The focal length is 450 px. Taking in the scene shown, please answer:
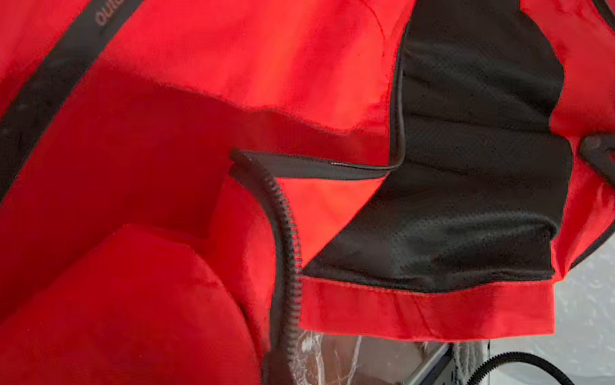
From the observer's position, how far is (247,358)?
0.296ft

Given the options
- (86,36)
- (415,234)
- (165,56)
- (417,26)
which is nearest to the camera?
(86,36)

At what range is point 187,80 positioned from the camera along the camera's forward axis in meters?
0.161

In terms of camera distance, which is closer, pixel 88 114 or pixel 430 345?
pixel 88 114

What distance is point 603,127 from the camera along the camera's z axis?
1.108 feet

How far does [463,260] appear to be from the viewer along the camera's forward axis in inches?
11.72

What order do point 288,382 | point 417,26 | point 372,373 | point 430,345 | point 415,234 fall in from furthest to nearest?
1. point 430,345
2. point 372,373
3. point 417,26
4. point 415,234
5. point 288,382

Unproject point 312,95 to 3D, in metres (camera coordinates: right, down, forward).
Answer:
(0.002, -0.045, 0.221)

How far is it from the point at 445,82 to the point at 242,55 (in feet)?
0.576

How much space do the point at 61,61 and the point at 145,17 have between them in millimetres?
33

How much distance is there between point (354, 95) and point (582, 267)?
57.7 cm

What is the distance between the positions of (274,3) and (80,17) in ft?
0.319

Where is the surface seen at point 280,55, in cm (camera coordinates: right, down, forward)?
(-1.3, -6.0, 20.5)

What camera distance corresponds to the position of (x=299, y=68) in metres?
0.216

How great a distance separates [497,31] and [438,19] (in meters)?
0.043

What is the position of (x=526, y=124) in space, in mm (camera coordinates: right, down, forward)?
(151, -47, 334)

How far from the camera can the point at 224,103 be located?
0.178 metres

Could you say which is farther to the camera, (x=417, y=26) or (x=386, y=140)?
(x=417, y=26)

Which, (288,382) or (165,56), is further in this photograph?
(165,56)

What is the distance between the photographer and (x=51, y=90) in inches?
4.68

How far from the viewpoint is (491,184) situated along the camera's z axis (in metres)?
0.301

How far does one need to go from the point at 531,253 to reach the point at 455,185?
0.059m

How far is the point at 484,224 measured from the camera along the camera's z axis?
0.292m
